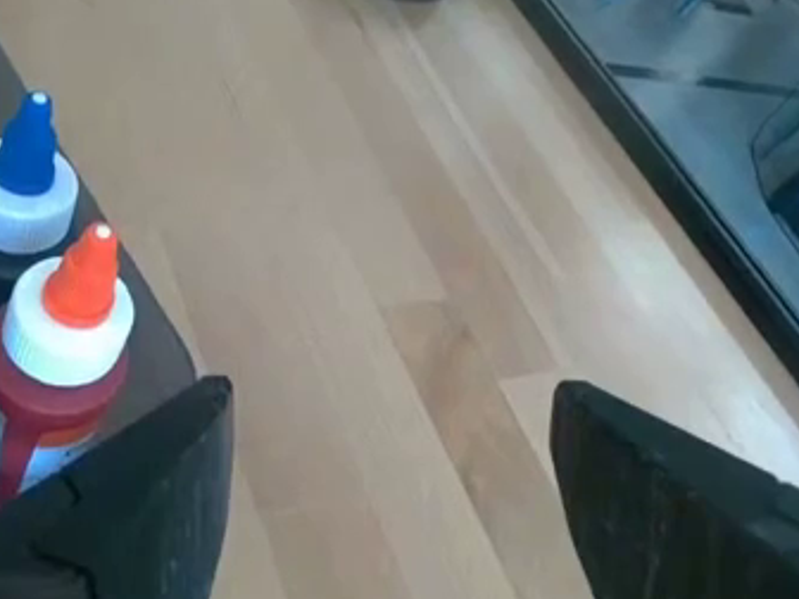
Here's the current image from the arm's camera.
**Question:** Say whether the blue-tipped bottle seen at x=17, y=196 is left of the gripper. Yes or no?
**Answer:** yes

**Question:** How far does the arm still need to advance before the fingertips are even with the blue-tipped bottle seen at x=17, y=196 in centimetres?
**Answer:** 8.1 centimeters

